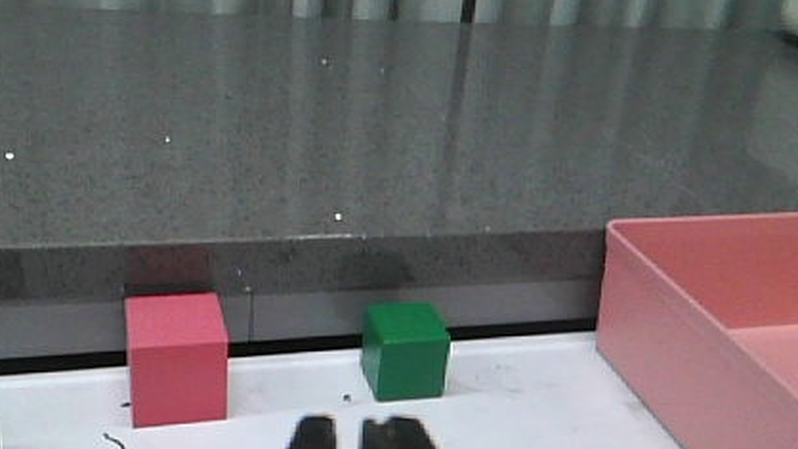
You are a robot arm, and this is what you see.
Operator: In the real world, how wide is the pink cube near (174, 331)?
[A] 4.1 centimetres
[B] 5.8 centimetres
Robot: [B] 5.8 centimetres
